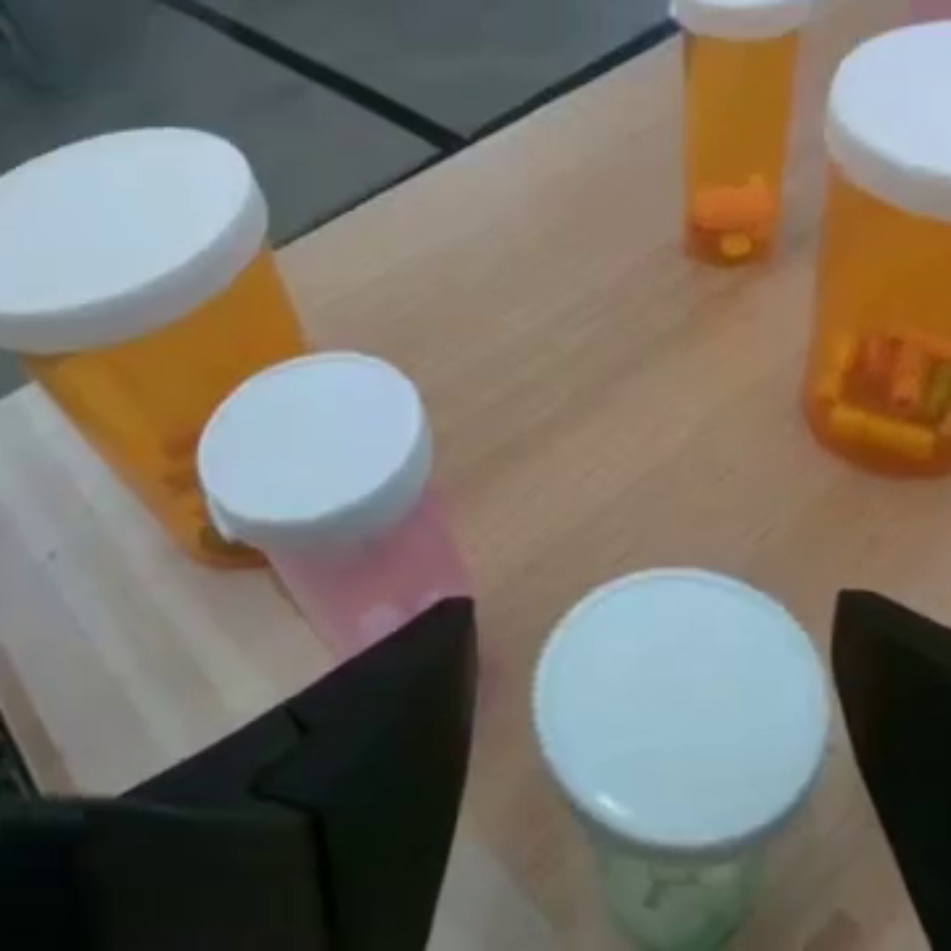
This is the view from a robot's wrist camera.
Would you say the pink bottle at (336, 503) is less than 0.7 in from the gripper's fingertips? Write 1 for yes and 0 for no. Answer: 0
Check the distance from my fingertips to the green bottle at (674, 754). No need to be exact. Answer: Estimated at 4 cm.
